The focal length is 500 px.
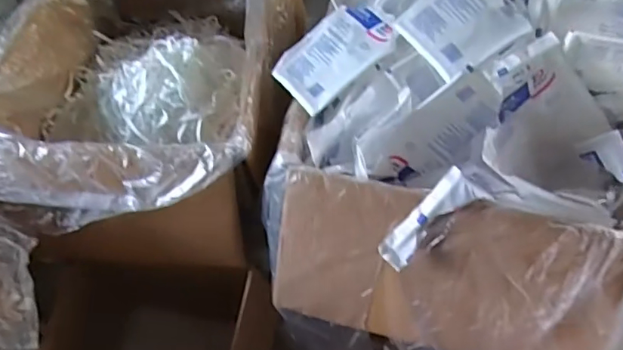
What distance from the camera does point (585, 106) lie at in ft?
2.099

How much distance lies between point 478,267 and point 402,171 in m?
0.150

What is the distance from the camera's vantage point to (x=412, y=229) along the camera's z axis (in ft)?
1.896

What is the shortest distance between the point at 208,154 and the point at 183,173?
47 millimetres

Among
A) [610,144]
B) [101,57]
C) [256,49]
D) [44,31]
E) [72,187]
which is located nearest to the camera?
[610,144]

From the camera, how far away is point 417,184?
663 mm

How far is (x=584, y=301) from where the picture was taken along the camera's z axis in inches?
21.77

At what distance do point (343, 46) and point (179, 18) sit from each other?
535 millimetres

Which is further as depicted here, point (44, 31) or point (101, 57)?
point (101, 57)

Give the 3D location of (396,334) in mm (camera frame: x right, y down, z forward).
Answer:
(105, 199, 633)

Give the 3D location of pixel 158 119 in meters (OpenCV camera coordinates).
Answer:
(-0.243, -0.089, 0.798)

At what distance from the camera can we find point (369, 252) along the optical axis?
0.608 m

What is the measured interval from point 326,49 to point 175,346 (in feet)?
2.100

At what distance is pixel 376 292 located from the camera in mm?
624

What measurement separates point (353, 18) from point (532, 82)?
259 mm

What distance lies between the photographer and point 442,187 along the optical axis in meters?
0.572

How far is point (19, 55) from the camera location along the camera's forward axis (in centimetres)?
82.2

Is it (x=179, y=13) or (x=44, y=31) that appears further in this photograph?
(x=179, y=13)

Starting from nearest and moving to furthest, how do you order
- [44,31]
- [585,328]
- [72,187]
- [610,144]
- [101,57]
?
[585,328], [610,144], [72,187], [44,31], [101,57]

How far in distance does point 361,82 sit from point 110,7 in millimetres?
629

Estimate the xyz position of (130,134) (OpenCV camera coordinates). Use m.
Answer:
(-0.292, -0.066, 0.808)

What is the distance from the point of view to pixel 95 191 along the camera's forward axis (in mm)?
685

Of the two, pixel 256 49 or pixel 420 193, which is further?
pixel 256 49
